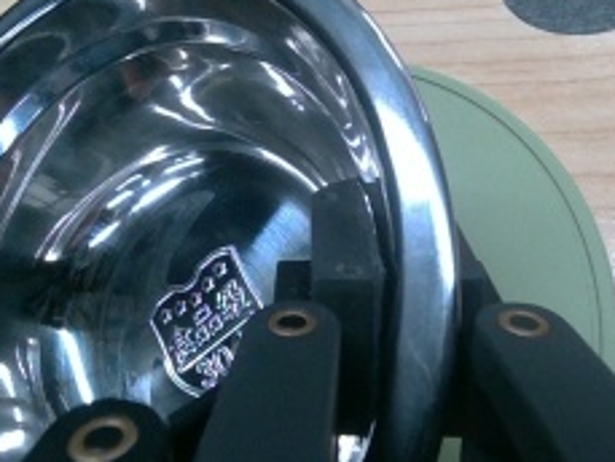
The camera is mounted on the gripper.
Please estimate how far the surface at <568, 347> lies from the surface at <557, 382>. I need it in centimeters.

Approx. 0.8 cm

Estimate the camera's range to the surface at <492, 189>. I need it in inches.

Approx. 5.8 in

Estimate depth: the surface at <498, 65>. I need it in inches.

Approx. 6.4 in

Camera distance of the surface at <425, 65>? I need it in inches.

Approx. 6.8 in

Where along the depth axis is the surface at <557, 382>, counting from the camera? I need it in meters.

Approx. 0.060 m

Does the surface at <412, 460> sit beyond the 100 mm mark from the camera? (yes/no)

No

